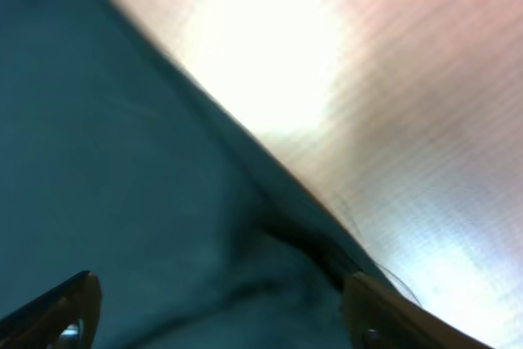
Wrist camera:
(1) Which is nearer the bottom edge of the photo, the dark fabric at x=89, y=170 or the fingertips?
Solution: the fingertips
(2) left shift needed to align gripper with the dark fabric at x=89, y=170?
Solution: yes
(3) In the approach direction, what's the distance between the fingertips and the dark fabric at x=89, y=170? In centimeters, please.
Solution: 10.9
